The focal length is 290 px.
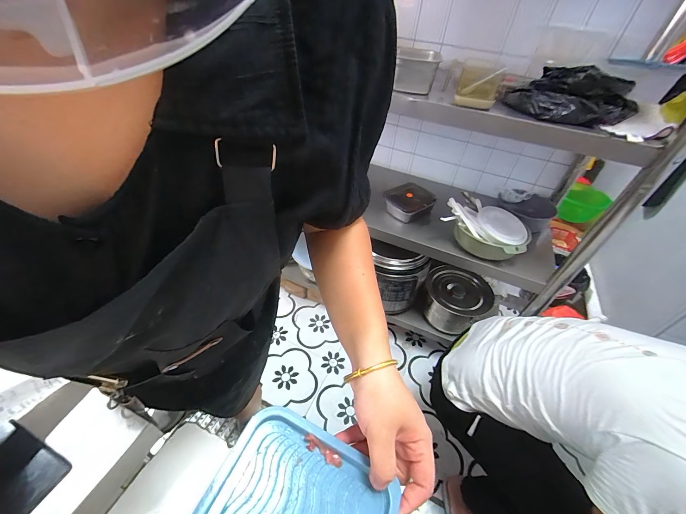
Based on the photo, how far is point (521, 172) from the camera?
44.05 inches

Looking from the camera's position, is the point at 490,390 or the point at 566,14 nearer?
the point at 490,390

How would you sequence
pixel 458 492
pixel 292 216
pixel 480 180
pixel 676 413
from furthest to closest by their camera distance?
pixel 480 180
pixel 458 492
pixel 676 413
pixel 292 216

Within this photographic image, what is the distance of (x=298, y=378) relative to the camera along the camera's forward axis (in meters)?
1.204

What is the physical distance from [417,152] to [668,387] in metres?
1.040

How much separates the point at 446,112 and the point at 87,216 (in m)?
1.117

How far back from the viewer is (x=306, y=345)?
4.311ft

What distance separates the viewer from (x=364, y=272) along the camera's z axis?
0.355 m

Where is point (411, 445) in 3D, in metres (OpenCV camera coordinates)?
(0.062, 0.172, 0.266)

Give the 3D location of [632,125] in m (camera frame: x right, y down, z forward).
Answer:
(0.631, -0.289, 0.639)

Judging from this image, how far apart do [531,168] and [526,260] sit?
350mm

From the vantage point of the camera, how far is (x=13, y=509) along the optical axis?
12.47 inches

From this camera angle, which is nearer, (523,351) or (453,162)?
(523,351)

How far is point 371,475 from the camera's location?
25.8 centimetres

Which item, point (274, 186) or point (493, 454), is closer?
point (274, 186)

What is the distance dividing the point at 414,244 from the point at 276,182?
3.231 feet

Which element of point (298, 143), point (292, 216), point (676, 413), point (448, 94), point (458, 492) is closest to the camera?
point (298, 143)

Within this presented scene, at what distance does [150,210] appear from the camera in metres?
0.175

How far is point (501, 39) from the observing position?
0.929 m

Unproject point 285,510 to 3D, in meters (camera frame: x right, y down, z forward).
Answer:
(-0.046, 0.204, 0.235)

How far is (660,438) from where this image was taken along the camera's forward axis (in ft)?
1.536

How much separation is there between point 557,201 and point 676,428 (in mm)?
815

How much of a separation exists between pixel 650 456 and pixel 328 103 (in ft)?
2.305
